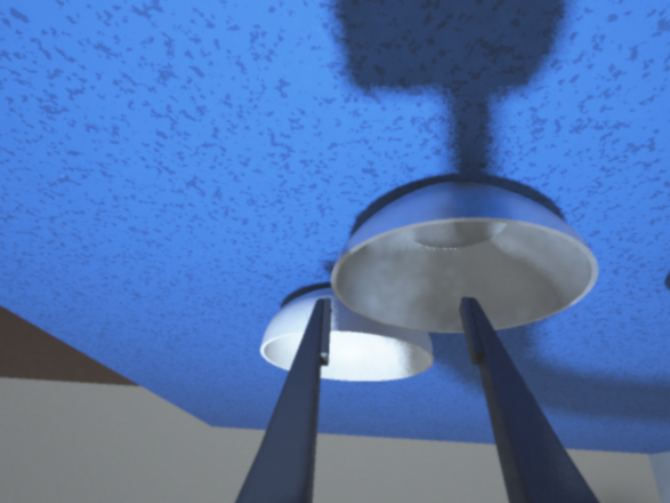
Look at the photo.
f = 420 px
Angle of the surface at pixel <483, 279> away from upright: 41°
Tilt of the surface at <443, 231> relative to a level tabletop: 0°
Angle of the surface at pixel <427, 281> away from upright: 41°
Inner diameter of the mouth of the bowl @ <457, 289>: 9.9 centimeters
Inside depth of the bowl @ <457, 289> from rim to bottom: 3.4 centimeters
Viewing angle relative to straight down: 60°
